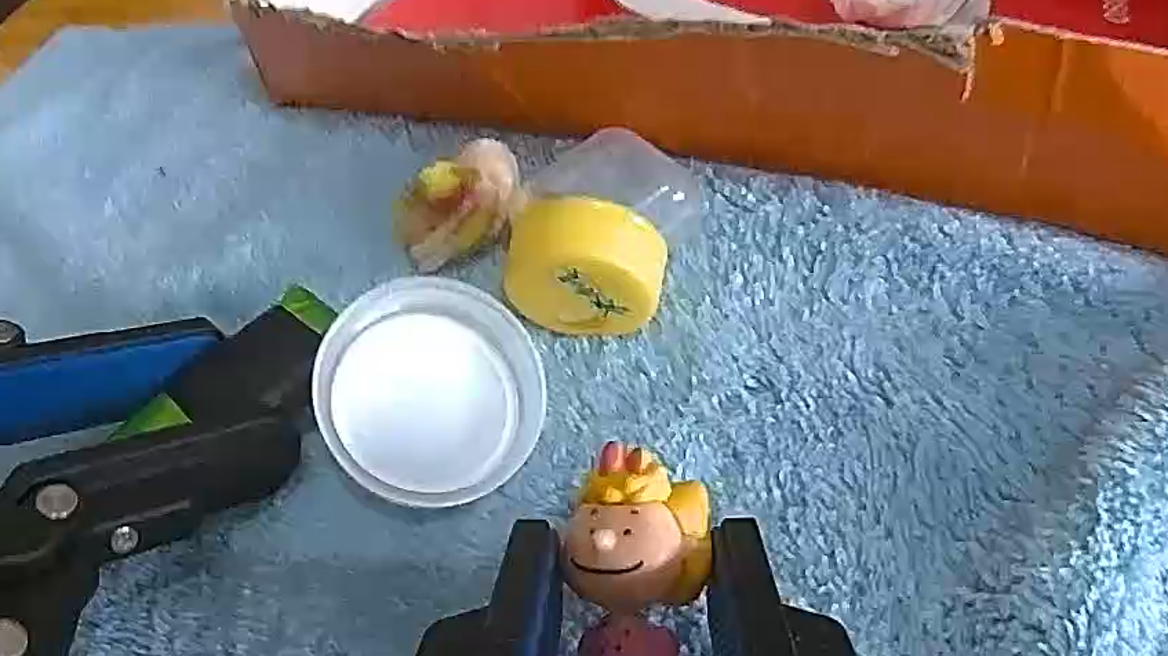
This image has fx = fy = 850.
Judged by actual dimensions rather than image size, the smaller of the white lid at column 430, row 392 and the yellow cap at column 584, row 262 is the yellow cap.
Moving the white lid over to the pink-dressed doll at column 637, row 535 requires a horizontal shift in the frame to the right.
Looking at the image, the yellow cap at column 584, row 262 is positioned relative to the pink-dressed doll in this vertical direction: up.
The vertical direction in the picture that takes the yellow cap at column 584, row 262 to the white lid is down.
